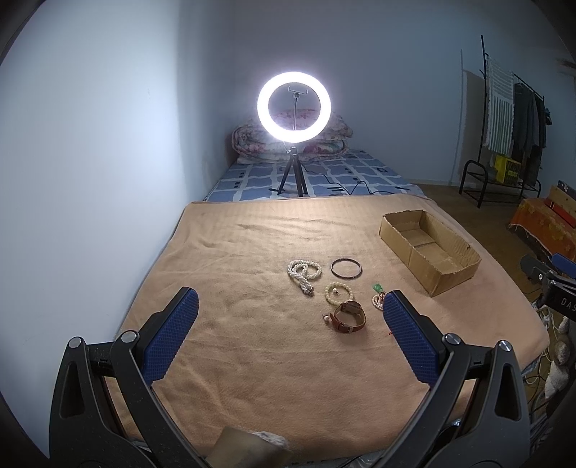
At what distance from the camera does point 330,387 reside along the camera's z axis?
0.258m

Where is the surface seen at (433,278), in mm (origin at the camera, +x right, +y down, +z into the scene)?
(294, 105, 372)

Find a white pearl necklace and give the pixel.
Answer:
[303,274]

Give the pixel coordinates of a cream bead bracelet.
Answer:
[338,292]

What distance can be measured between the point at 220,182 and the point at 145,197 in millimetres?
608

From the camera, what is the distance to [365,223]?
650 mm

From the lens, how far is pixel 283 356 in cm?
31.0

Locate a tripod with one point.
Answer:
(294, 104)

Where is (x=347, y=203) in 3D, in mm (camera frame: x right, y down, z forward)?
(209, -85, 771)

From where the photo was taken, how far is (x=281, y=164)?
4.260 ft

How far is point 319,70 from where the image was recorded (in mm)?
1441

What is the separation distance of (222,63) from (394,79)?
1411 mm

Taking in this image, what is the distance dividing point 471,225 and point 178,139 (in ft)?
6.156

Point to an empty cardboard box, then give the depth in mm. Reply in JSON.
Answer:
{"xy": [428, 248], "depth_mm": 517}

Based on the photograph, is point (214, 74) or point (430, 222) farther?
point (214, 74)

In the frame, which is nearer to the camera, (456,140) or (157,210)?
(157,210)

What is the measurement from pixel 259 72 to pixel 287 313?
1754 millimetres

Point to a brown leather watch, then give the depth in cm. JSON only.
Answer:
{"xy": [349, 316], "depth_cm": 36.9}

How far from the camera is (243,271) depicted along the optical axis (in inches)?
19.04

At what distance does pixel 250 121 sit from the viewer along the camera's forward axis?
4.076 feet

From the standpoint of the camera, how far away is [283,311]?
0.390 meters

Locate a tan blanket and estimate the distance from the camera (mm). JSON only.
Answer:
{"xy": [252, 353], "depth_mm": 314}

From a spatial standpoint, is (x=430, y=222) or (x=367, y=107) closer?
(x=430, y=222)
